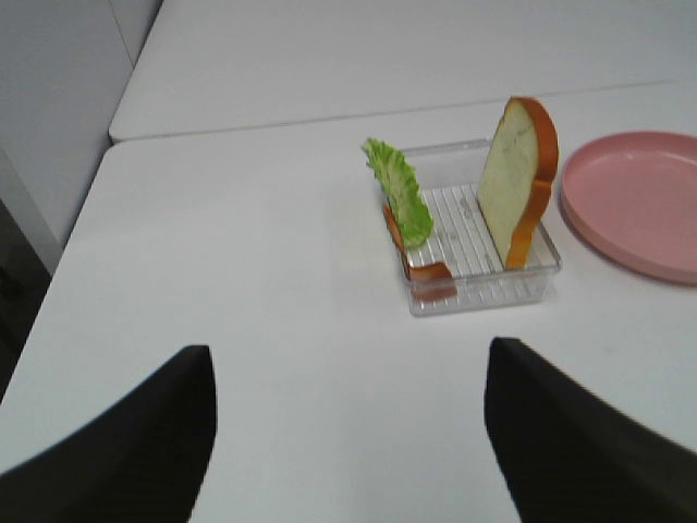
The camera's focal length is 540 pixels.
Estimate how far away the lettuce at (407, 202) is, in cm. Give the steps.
True size: about 11.2 cm
Endpoints: (379, 141), (424, 240)
Size in pixels = sqrt((424 - 379)^2 + (240 - 141)^2) = 109 px
Distance = focal length * true size / size in pixels = 540 * 11.2 / 109 = 55.5 cm
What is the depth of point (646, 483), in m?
0.07
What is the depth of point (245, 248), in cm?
55.8
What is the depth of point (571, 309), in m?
0.48
